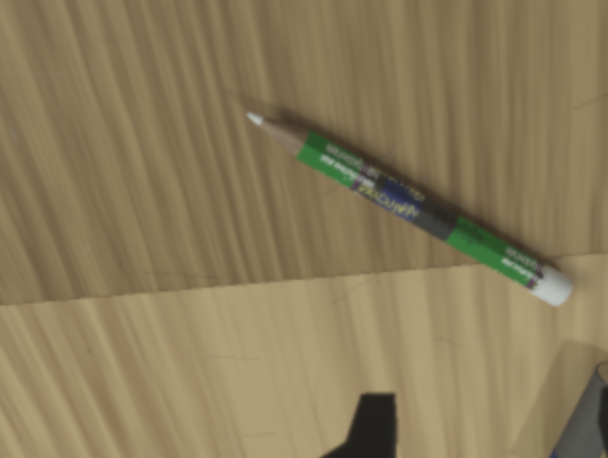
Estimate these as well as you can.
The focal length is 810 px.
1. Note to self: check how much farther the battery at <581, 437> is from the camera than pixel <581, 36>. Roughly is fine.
0.05 meters
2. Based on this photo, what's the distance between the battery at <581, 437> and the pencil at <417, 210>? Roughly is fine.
0.09 meters
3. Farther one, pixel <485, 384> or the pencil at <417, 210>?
Pixel <485, 384>
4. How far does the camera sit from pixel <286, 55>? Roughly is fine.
0.20 meters
